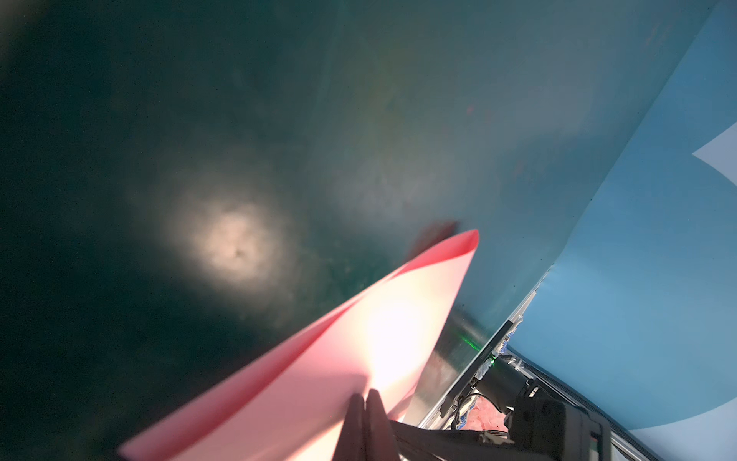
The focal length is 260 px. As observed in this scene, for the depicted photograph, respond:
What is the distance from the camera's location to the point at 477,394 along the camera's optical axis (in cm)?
41.0

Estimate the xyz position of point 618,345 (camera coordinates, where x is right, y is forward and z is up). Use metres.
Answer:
(0.523, 0.529, -0.196)

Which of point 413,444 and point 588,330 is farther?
point 588,330

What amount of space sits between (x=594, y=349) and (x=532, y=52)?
0.733 meters

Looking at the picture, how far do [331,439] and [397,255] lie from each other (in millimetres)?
76

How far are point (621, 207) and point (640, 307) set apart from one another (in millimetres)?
194

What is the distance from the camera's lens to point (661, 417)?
0.520 meters

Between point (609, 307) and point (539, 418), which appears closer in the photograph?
point (539, 418)

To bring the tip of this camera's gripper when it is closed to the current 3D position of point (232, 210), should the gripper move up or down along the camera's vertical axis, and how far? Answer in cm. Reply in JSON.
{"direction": "up", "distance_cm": 5.5}

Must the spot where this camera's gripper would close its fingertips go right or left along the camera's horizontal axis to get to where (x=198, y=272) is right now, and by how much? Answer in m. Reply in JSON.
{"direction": "left", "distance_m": 0.022}

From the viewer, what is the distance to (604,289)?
1.666 feet

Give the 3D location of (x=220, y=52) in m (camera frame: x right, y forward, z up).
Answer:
(-0.014, 0.025, 0.017)

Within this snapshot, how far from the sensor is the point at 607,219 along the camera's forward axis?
457mm

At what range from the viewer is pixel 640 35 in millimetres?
122

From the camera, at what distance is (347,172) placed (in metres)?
0.042

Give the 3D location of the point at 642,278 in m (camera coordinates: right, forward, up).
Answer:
(0.503, 0.466, -0.060)

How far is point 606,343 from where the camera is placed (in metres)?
0.543

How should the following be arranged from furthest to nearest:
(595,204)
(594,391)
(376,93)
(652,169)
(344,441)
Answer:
(594,391)
(595,204)
(652,169)
(344,441)
(376,93)

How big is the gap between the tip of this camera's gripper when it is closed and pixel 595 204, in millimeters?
558

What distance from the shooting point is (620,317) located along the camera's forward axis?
1.671 feet

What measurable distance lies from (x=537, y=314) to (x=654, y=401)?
0.242 metres

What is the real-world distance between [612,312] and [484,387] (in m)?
0.338

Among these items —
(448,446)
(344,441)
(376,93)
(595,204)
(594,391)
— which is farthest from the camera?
(594,391)

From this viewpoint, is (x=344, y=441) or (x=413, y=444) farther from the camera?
(x=413, y=444)

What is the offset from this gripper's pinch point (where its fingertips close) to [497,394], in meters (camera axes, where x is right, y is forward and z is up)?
(0.203, 0.300, -0.166)

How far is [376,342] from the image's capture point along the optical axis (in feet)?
0.274

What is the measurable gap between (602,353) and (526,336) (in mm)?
148
